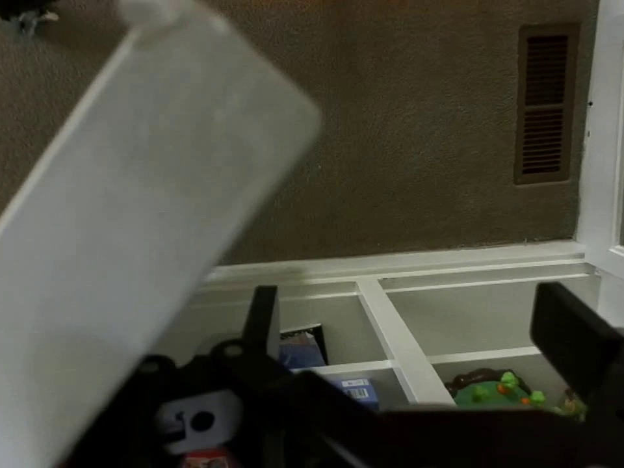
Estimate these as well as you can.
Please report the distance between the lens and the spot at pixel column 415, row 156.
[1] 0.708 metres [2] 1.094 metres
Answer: [2] 1.094 metres
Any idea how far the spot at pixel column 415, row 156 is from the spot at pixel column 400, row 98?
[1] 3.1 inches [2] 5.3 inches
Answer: [2] 5.3 inches
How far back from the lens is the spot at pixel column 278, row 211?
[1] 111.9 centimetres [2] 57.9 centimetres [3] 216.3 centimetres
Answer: [1] 111.9 centimetres
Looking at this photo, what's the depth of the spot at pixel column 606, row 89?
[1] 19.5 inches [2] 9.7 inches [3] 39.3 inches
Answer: [3] 39.3 inches
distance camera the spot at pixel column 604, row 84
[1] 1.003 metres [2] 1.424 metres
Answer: [1] 1.003 metres
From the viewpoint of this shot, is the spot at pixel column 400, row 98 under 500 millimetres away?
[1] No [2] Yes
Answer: [1] No
